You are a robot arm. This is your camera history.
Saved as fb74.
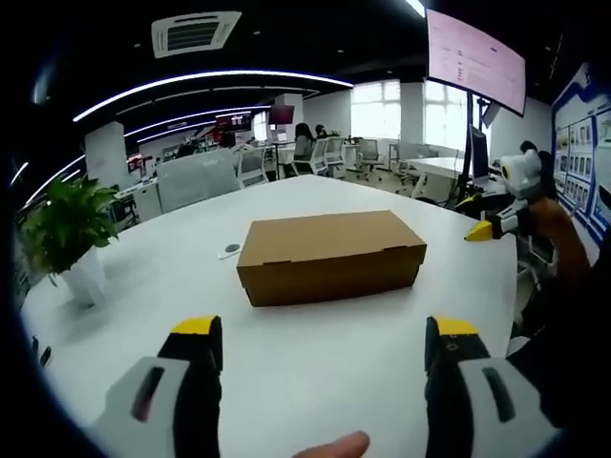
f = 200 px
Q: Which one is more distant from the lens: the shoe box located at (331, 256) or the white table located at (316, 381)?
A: the shoe box
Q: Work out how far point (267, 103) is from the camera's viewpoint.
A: 589.0cm
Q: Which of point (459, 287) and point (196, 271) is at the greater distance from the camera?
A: point (196, 271)
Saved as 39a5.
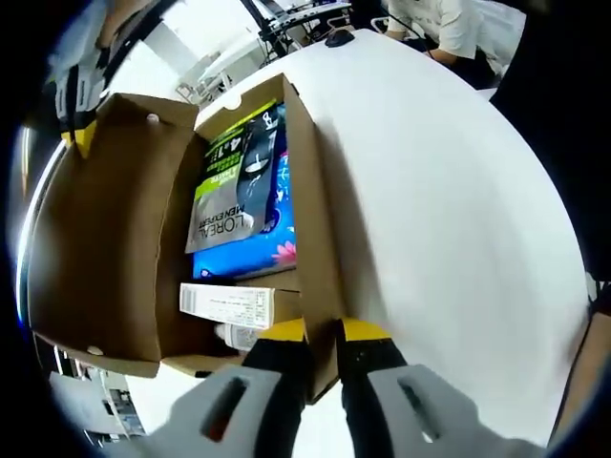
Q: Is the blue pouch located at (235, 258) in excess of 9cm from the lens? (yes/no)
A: yes
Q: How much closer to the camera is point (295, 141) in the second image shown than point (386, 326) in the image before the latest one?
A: 12.7cm
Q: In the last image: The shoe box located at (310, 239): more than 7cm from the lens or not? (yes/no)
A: yes
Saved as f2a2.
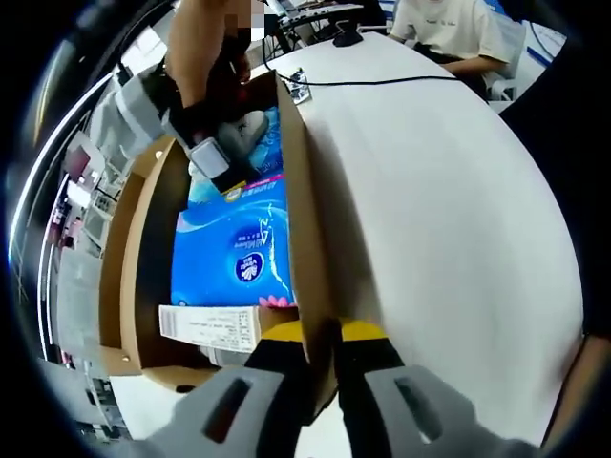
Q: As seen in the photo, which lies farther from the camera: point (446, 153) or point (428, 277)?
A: point (446, 153)
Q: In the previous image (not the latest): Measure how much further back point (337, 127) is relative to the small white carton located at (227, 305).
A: 10.9cm
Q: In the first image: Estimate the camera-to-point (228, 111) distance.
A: 518.9cm
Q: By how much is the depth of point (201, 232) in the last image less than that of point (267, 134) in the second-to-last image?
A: 3.5cm
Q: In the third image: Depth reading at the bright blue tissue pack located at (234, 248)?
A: 12.7cm
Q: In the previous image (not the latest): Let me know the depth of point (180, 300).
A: 15.3cm
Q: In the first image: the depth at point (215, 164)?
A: 93.9cm
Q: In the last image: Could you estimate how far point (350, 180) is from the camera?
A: 19.2cm
